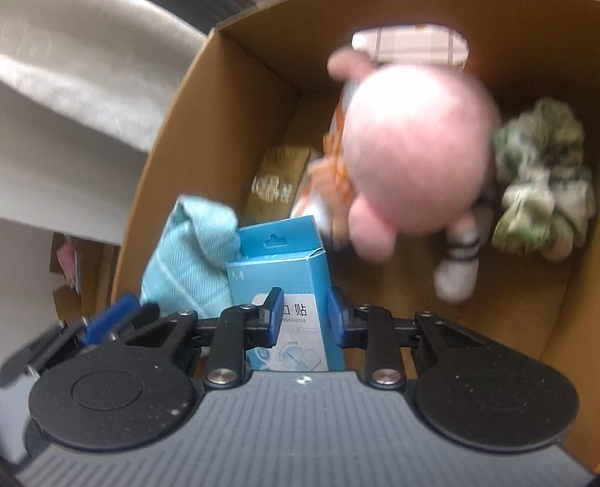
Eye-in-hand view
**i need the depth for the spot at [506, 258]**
approximately 5.5 inches

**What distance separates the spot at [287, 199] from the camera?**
approximately 8.5 inches

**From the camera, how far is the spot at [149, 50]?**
approximately 17.4 inches

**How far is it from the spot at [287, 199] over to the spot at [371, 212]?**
approximately 3.7 inches

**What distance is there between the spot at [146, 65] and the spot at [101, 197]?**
approximately 11.7 inches

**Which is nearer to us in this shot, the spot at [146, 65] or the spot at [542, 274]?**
the spot at [542, 274]

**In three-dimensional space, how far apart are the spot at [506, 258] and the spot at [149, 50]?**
approximately 26.6 inches

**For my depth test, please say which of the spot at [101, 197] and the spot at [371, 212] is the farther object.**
the spot at [101, 197]

